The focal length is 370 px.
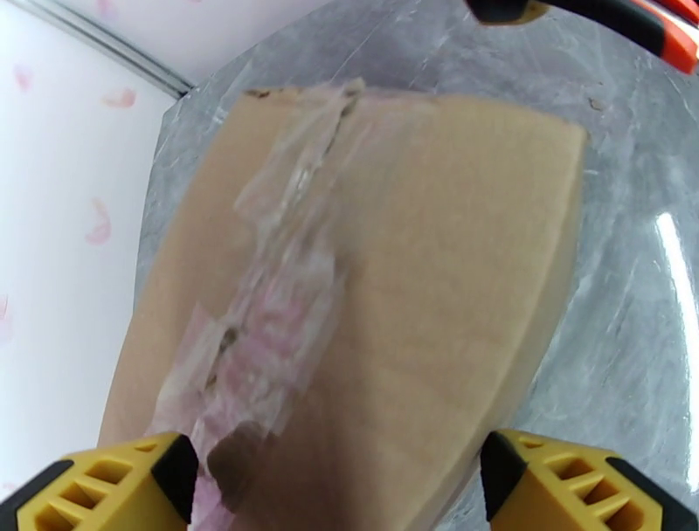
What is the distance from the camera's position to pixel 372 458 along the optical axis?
0.249 ft

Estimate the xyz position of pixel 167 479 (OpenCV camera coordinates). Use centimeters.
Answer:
(-4.3, 5.0, 7.1)

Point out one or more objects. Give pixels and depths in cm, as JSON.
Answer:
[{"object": "brown taped cardboard box", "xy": [419, 263], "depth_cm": 8.4}]

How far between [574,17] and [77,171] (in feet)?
2.04

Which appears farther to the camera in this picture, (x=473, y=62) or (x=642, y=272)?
(x=473, y=62)

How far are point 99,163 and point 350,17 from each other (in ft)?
1.32

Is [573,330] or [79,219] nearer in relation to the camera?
[573,330]

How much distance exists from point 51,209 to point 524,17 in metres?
0.51

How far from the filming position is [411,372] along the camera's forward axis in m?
0.08

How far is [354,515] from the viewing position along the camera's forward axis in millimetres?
73

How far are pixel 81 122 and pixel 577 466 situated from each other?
2.038 ft

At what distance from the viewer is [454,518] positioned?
0.19 m

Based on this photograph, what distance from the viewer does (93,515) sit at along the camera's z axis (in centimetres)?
4.4

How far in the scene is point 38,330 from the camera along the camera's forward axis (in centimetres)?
30.9

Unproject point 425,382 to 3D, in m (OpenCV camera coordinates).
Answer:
(0.018, 0.024, 0.076)

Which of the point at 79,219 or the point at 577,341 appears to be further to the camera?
the point at 79,219

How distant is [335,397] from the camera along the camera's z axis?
8.5 centimetres

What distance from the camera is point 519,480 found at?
0.222ft
